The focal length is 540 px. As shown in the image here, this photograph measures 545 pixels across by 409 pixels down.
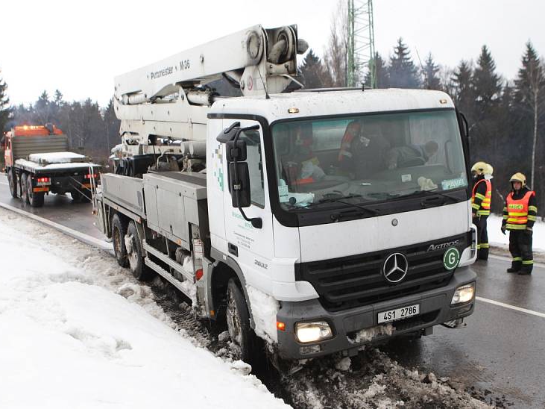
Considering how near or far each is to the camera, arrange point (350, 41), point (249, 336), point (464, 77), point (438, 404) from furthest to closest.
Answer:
point (464, 77), point (350, 41), point (249, 336), point (438, 404)

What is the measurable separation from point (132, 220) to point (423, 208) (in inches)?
219

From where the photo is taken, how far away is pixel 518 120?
46437mm

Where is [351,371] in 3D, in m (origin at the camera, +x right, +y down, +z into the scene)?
(0.73, 1.54, 5.01)

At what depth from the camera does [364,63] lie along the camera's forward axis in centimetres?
2572

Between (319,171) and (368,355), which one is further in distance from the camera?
(368,355)

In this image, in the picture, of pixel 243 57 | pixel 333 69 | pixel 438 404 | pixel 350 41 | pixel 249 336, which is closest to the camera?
pixel 438 404

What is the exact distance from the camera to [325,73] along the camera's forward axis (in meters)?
33.5

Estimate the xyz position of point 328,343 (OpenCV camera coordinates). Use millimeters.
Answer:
(457, 1136, 4450)

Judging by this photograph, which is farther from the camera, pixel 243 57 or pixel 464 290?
pixel 243 57

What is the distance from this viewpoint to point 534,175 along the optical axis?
43.7m

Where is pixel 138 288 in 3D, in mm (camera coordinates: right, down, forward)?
(-1971, 1231, 8015)

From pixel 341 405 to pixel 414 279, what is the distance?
123 centimetres

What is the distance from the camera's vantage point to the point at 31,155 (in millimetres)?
19205

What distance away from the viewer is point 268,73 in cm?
616

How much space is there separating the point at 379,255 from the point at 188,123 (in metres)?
4.00

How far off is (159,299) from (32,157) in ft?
43.9

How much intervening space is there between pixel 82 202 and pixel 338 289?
1575 cm

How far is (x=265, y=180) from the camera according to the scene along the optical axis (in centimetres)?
441

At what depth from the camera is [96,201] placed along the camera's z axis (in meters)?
11.1

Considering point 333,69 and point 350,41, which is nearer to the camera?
point 350,41

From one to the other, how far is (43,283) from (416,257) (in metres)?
4.10

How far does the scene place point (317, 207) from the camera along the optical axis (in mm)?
4349
